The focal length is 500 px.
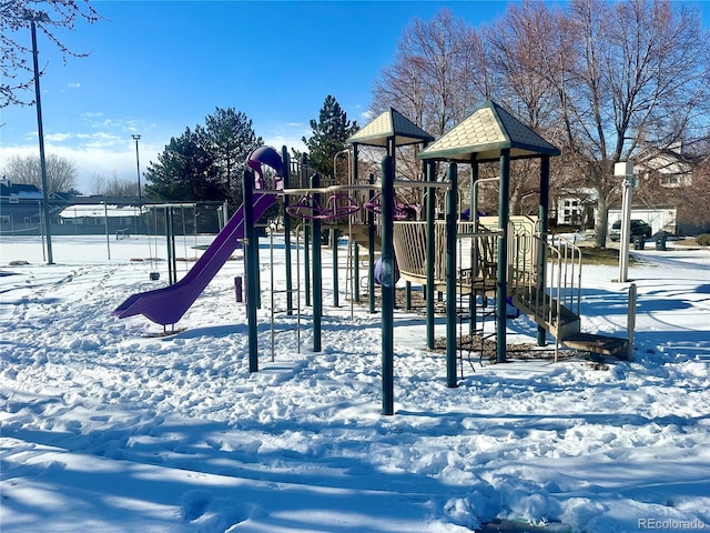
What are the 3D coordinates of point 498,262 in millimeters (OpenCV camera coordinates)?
(1933, -52, 6703)

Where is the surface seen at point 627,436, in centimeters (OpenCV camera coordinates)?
(235, 147, 430)

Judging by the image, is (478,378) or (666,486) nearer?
(666,486)

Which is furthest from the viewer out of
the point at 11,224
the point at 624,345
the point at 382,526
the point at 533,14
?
the point at 11,224

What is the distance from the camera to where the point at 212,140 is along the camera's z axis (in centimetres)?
4453

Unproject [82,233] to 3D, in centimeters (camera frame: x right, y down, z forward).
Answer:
(-2327, -280, 4256)

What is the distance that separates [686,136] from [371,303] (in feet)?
68.9

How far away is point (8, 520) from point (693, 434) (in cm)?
516

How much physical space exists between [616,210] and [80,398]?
148 ft

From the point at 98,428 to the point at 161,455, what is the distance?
973 millimetres

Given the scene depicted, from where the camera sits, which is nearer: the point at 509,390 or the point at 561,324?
the point at 509,390

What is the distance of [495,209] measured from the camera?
29328mm

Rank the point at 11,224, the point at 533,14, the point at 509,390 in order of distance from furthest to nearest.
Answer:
the point at 11,224 → the point at 533,14 → the point at 509,390

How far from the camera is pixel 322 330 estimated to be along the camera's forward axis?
857 centimetres

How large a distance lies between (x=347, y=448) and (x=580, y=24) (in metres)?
26.0

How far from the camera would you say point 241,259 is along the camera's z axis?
21.7 m

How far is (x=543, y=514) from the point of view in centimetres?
312

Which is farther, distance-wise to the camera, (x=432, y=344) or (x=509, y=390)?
(x=432, y=344)

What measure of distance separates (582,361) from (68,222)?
160 ft

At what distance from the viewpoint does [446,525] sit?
115 inches

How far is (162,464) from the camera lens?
12.1ft

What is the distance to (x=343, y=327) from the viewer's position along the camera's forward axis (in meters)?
8.84

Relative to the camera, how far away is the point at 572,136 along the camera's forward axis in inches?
945
